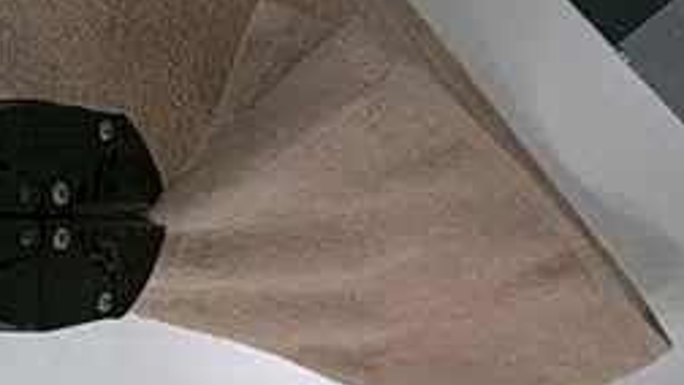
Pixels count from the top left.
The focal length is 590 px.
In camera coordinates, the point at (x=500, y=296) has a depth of 0.329m.
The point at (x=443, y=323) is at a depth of 0.346m.
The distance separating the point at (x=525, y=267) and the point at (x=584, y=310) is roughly 0.053m.
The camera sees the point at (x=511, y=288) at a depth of 0.324m.
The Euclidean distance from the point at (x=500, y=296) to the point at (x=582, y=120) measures 0.107m.
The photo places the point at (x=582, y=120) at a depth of 0.287m.
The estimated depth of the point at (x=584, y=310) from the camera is 0.331m.
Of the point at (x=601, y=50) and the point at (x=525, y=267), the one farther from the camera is the point at (x=525, y=267).
